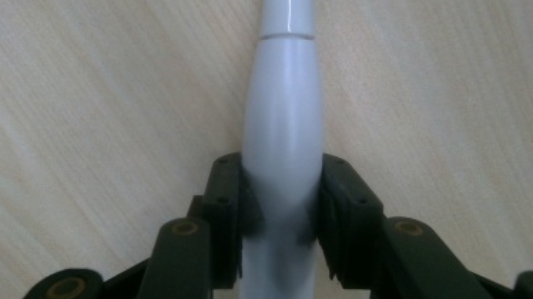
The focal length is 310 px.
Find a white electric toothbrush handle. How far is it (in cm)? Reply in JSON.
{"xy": [282, 150], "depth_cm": 7.9}
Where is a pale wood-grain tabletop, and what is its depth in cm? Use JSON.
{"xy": [76, 93], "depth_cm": 10.3}
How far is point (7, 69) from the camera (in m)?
0.101
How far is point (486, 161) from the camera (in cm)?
10.9
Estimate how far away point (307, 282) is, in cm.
8.7
